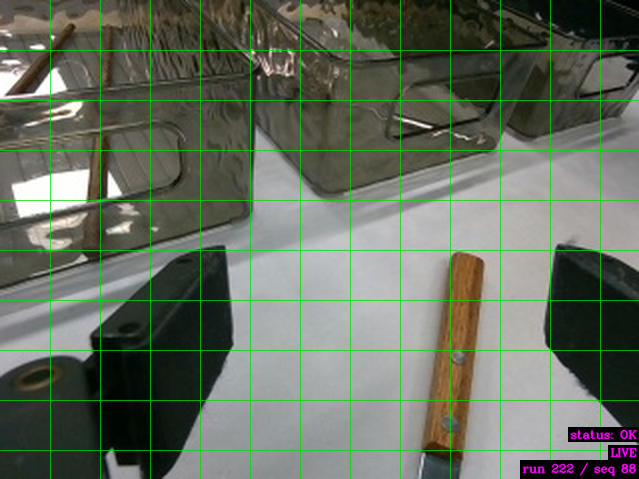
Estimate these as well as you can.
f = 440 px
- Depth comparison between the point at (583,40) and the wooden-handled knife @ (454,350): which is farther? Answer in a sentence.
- The point at (583,40) is further away.
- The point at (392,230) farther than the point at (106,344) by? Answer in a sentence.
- The point at (392,230) sits 16 centimetres further back.
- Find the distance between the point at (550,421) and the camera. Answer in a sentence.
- Its depth is about 16 centimetres.
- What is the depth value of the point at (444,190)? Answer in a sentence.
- The point at (444,190) sits about 26 centimetres away.
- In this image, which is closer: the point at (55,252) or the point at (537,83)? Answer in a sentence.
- The point at (55,252) is in front.
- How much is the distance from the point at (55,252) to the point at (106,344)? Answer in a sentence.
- The distance is about 13 centimetres.
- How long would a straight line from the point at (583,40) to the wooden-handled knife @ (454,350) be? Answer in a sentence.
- That's roughly 23 centimetres.
